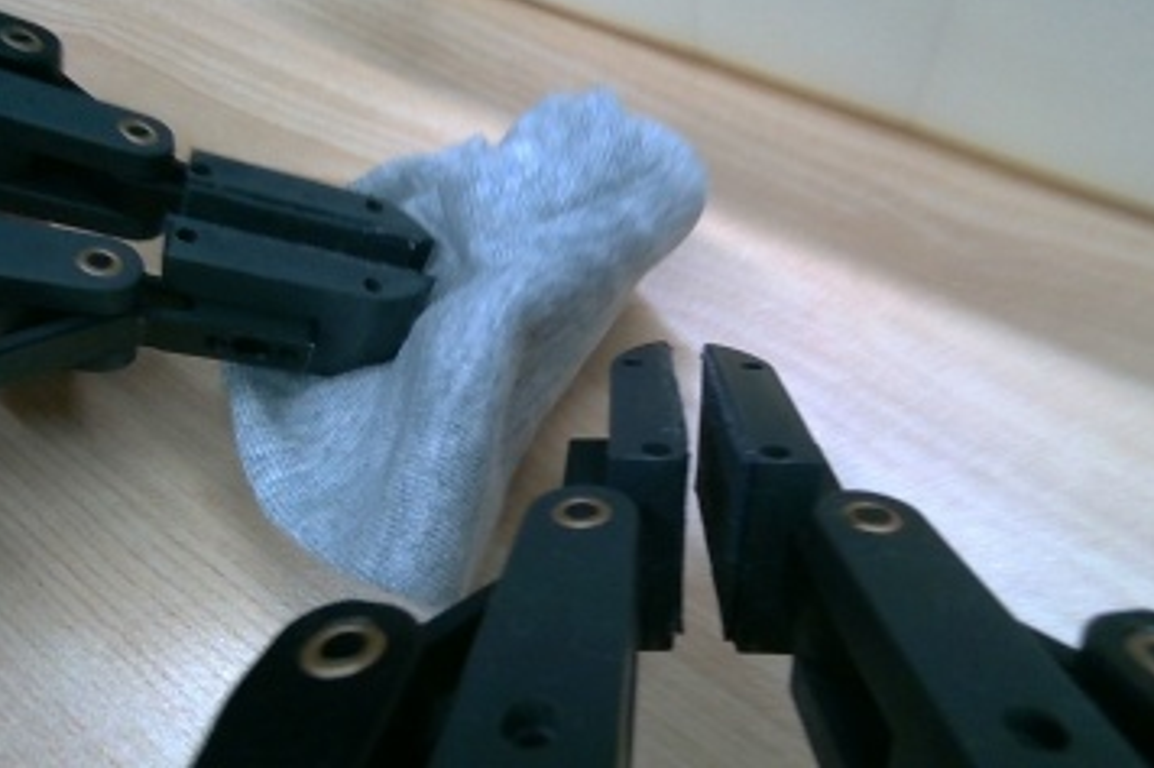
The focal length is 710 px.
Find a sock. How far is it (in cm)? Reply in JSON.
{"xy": [494, 315], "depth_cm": 9.2}
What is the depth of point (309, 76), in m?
0.195
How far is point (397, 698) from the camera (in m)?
0.050
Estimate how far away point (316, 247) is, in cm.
12.0
